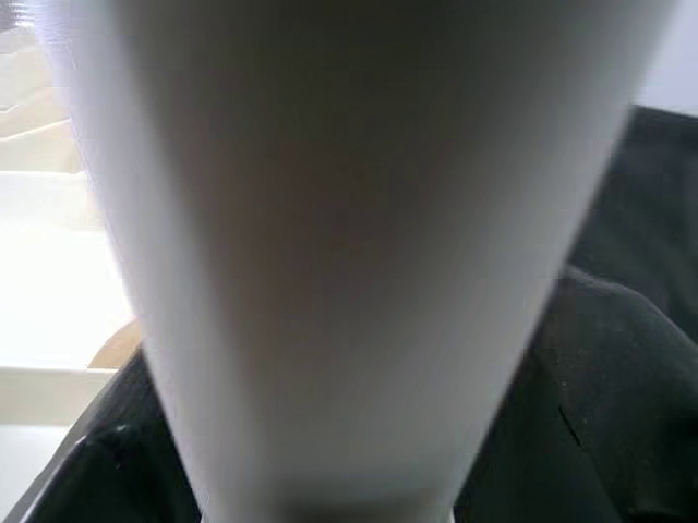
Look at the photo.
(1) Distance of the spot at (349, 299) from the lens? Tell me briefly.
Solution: The distance between the lens and the spot at (349, 299) is 2.4 inches.
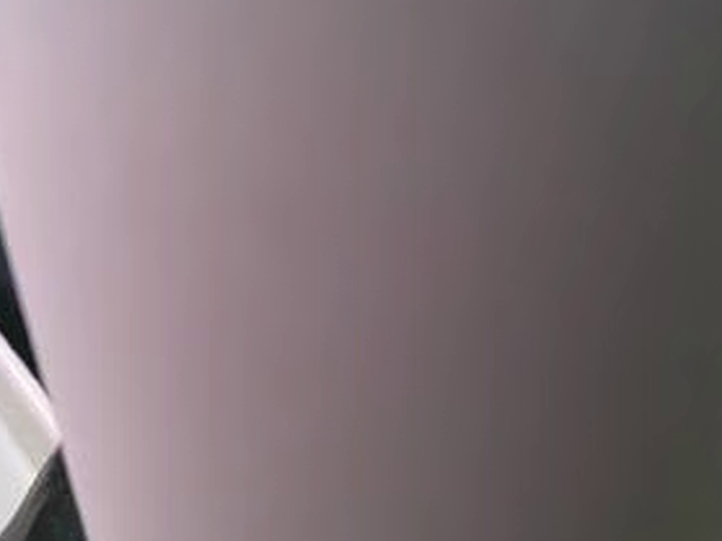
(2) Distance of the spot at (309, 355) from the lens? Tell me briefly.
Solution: The distance between the lens and the spot at (309, 355) is 1.9 inches.
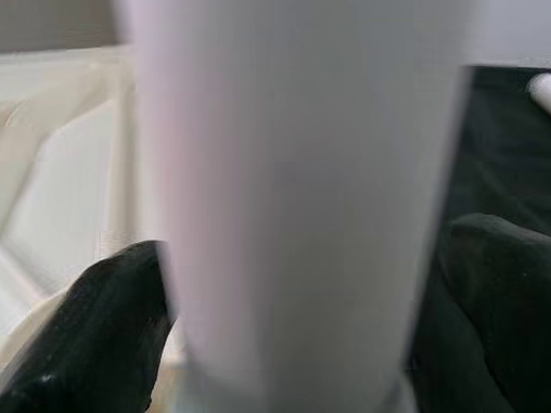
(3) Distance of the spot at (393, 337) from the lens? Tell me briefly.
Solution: The distance between the lens and the spot at (393, 337) is 2.6 inches.
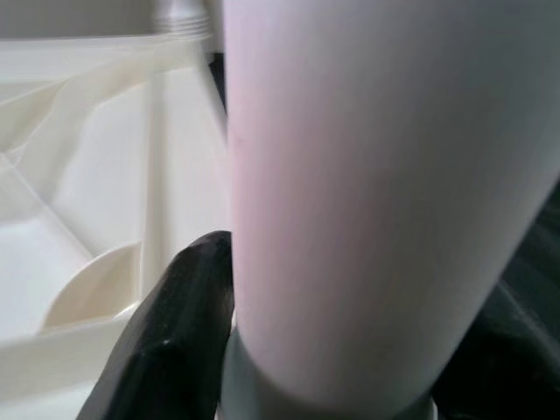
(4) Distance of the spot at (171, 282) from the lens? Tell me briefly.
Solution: The distance between the lens and the spot at (171, 282) is 2.6 inches.
